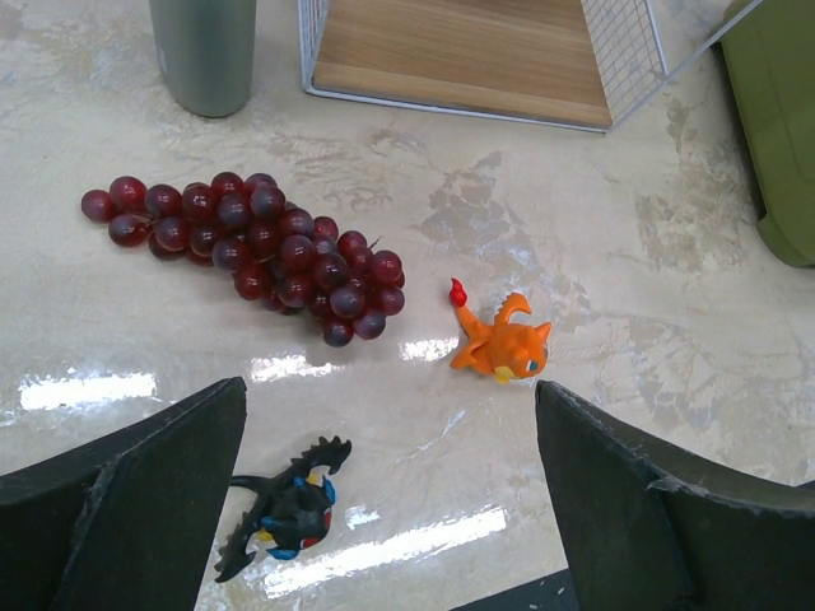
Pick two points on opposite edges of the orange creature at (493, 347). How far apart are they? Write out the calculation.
Physical span ≈ 5.6 cm
Edges: (487, 374), (504, 300)
Span in pixels = √((504 - 487)² + (374 - 300)²) = 76 px
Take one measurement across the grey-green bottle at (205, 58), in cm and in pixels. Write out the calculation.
Physical span ≈ 5.9 cm
Edges: (158, 58), (252, 58)
Span in pixels = 252 - 158 = 94 px
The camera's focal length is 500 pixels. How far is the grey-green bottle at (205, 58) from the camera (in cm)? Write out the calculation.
Distance = focal length × physical span / span in pixels = 500 × 5.9 / 94 = 31.4 cm
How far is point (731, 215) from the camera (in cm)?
52.7
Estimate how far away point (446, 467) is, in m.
0.345
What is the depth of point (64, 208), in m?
0.306
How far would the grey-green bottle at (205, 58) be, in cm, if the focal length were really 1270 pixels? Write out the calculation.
Distance = focal length × physical span / span in pixels = 1270 × 5.9 / 94 = 79.7 cm
